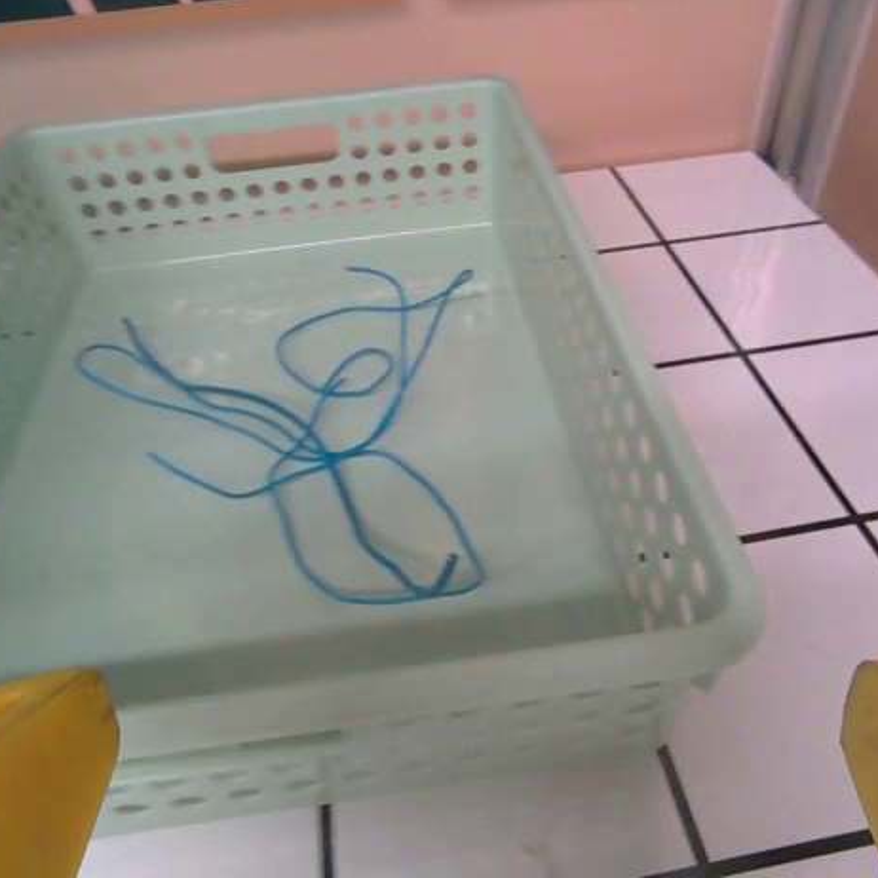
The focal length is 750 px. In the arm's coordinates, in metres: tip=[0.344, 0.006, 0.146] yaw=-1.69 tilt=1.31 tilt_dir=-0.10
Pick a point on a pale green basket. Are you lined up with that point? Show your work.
Pale green basket: at (25, 540)
Going straight down, the gripper lands: below the picture
Error right in the picture ≈ -0.179 m
Error up in the picture ≈ 0.140 m
Picture right, in the arm's axes = (cos(yaw), sin(yaw)) = (cos(-1.69), sin(-1.69)) = (-0.119, -0.993)
Picture up, in the arm's axes = (-sin(yaw), cos(yaw)) = (0.993, -0.119)
Move = error right × picture right + error up × picture up = -0.179 × (-0.119, -0.993) + 0.140 × (0.993, -0.119) = (0.160, 0.161) m
Target = tip + move = (0.344, 0.006) + (0.160, 0.161) = (0.504, 0.167) m
Distance to move = √(0.160² + 0.161²) = 0.227 m
Lined up (within 0.02 m)? 0.227 ≥ 0.02, so no
